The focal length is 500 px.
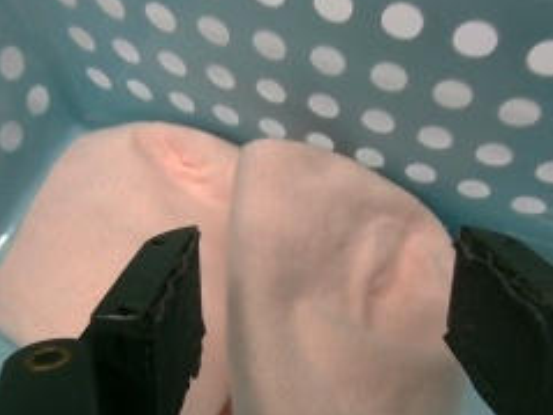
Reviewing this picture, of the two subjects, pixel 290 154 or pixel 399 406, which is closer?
pixel 399 406

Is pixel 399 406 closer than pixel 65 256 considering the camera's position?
Yes

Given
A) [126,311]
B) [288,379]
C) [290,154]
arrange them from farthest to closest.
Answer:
[290,154]
[288,379]
[126,311]

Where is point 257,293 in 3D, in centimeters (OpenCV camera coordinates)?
(-0.4, 1.8, 10.8)

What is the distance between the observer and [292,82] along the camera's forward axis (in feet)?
0.43

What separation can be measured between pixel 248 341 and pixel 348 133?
6.6 cm

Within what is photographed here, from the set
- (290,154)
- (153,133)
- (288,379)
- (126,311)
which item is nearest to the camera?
(126,311)

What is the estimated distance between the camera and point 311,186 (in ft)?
0.41

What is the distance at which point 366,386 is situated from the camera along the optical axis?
106mm

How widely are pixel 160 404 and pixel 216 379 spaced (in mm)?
41

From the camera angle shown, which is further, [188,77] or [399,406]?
[188,77]

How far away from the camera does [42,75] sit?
158mm

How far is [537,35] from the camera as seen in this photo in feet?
0.32

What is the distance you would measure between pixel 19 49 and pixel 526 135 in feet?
0.46

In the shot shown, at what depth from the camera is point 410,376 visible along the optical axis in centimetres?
10.0

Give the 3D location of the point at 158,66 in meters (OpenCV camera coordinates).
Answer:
(-0.034, -0.040, 0.146)

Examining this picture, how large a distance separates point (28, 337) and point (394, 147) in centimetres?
11.0

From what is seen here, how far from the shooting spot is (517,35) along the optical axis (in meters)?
0.10

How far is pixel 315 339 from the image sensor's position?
0.11m

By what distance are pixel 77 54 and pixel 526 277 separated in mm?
140

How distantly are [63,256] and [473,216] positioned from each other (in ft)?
0.39

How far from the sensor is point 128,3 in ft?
0.43

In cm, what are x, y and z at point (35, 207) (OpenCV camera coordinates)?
(-7.0, 0.0, 14.7)
